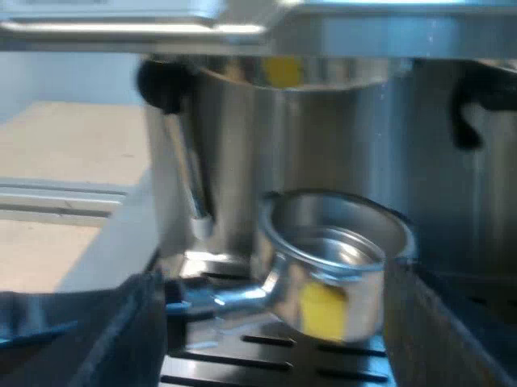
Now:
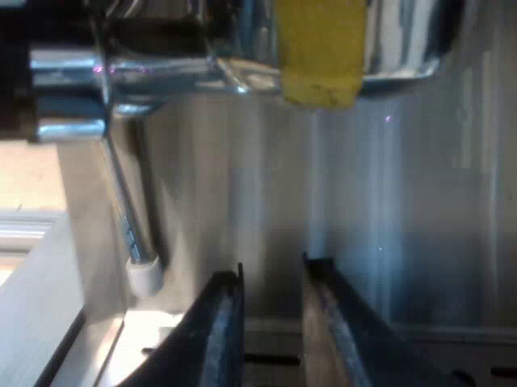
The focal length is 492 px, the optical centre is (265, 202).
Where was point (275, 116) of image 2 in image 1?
[288, 130]
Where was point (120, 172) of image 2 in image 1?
[191, 160]
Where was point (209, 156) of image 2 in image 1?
[246, 152]
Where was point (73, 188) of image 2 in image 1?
[158, 168]
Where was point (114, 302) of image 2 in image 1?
[178, 245]
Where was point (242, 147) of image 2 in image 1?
[267, 148]
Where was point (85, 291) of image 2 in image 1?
[159, 236]
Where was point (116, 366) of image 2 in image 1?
hidden
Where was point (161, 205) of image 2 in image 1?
[214, 182]
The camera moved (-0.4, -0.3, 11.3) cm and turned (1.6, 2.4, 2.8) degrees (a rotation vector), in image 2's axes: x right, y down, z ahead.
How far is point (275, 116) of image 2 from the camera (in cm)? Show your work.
Match in image 1: (288, 130)
Lens distortion: small
Without the rotation = (288, 130) rotated by (-1.6, -2.4, -2.8) degrees = (264, 144)
Shift in y = 144 − 116 = 28 px
Pixels from centre = 144 − 202 = -58 px
Depth = (focal length × move down − pixels from centre × move ahead) ÷ shift = (492 × (-0.3) − (-58) × 11.3) ÷ 28 = (-147.6 − (-655.4)) ÷ 28 = 507.8 ÷ 28 = 18.1 cm
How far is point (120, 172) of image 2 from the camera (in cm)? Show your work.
Match in image 1: (191, 160)
Lens distortion: small
Without the rotation = (191, 160) rotated by (-1.6, -2.4, -2.8) degrees = (168, 178)
Shift in x = 168 − 120 = 48 px
Pixels from centre = 168 − 265 = -97 px
Depth = (focal length × move right − pixels from centre × move ahead) ÷ shift = (492 × (-0.4) − (-97) × 11.3) ÷ 48 = (-196.8 − (-1096.1)) ÷ 48 = 899.3 ÷ 48 = 18.7 cm
